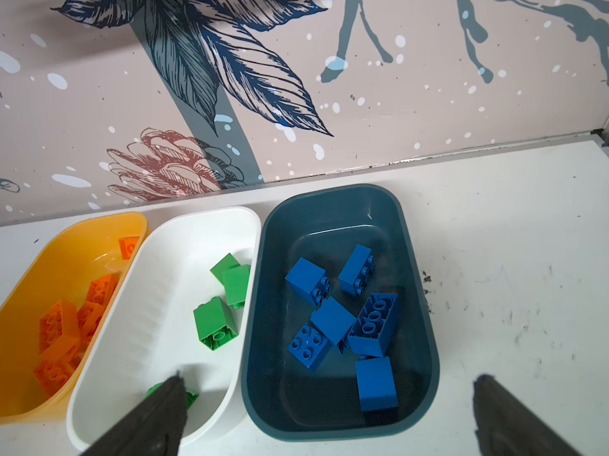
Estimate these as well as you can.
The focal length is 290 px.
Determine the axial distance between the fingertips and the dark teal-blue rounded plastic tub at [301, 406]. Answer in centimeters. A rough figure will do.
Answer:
11
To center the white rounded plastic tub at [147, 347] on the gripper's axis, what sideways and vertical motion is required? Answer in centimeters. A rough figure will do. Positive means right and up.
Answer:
(-21, -19)
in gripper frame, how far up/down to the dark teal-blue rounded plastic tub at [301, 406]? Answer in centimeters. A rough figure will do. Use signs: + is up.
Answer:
-18
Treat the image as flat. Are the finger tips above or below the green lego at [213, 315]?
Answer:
below
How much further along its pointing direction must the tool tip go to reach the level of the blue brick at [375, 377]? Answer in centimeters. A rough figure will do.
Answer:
11
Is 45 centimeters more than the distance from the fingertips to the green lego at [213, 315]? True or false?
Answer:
true
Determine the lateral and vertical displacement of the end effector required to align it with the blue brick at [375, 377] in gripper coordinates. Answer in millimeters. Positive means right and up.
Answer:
(+42, -138)
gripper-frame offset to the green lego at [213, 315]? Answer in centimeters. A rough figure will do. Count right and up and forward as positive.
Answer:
(-13, -14, +18)
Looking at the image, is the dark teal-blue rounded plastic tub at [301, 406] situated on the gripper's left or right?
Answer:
left
